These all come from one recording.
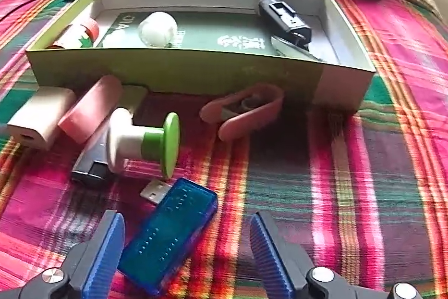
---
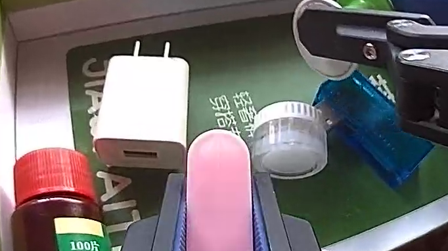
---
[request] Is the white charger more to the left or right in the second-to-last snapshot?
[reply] left
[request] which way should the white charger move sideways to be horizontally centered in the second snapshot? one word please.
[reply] right
